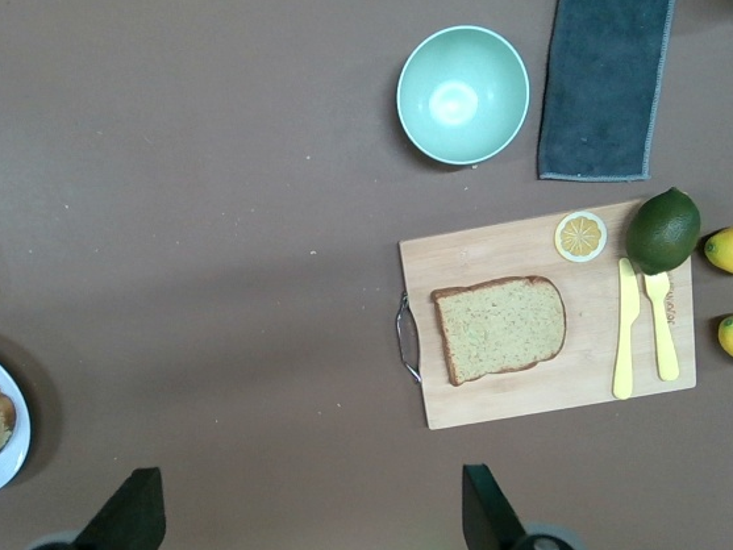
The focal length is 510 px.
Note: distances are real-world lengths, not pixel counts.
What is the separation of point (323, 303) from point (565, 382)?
0.310 meters

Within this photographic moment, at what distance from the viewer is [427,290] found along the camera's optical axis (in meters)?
0.601

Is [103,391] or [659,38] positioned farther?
[103,391]

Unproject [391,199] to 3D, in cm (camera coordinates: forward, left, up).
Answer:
(58.8, -2.8, 8.6)

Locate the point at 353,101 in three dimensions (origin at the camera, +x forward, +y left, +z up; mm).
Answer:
(567, 15, 191)

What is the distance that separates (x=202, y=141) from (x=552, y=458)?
22.64 inches

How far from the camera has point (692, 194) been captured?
0.598 meters

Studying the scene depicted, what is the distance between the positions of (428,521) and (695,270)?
45.4cm

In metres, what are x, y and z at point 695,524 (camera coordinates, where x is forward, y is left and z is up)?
(0.670, -0.431, -0.328)

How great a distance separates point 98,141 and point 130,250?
0.127 metres

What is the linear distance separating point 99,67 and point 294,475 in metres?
0.534

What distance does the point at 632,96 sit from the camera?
0.571m

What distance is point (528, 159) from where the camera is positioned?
0.586m

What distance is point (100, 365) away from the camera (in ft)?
2.004

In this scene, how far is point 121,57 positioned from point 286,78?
0.596 feet

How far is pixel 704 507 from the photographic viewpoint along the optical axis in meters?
0.666

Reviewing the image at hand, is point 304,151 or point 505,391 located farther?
point 505,391

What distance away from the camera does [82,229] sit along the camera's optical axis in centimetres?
58.2

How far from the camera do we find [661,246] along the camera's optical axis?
21.14 inches

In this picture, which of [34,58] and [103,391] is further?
[103,391]

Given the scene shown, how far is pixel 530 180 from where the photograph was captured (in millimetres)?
590
